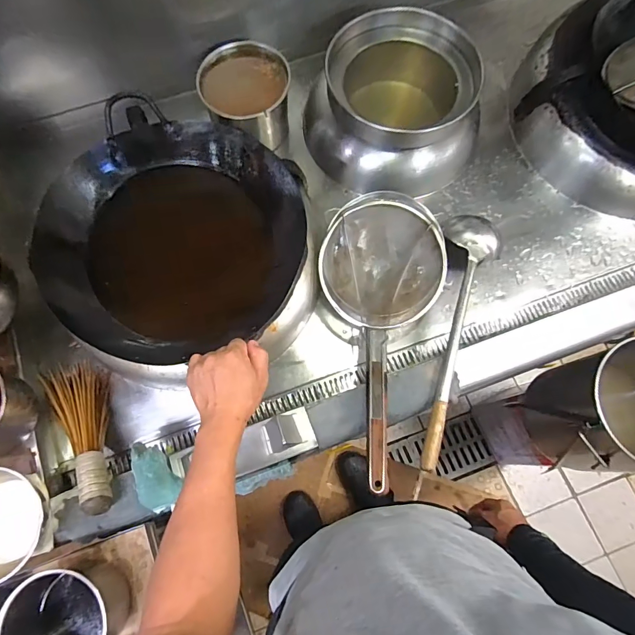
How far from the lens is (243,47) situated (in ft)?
2.84

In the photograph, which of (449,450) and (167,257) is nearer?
(167,257)

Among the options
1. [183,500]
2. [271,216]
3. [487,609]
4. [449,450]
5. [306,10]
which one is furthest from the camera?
[449,450]

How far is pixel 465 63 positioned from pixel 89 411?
3.352ft

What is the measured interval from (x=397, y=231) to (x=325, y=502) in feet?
3.32

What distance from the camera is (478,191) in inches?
36.82

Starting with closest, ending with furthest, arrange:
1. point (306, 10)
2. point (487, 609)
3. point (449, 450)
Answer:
point (487, 609) → point (306, 10) → point (449, 450)

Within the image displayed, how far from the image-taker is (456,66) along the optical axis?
889mm

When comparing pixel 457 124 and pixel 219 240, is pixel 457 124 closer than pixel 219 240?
No

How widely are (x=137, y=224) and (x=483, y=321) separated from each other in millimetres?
714

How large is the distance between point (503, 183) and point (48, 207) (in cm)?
91.1

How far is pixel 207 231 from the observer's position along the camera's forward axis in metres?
0.76

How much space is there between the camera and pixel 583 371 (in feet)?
2.93

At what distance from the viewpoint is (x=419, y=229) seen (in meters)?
0.79

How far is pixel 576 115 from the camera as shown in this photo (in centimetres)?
89.3

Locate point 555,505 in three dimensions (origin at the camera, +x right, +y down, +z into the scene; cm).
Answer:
(84.2, 67.9, 135.8)

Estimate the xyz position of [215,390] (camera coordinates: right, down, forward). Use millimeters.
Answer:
(-133, 97, 480)

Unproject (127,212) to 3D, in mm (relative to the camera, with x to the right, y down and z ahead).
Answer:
(-349, -184, 715)

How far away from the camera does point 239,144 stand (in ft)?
2.32

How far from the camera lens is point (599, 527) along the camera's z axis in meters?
1.31

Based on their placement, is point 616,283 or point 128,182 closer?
point 128,182

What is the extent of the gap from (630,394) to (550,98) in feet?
2.49

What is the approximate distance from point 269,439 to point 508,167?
808 millimetres
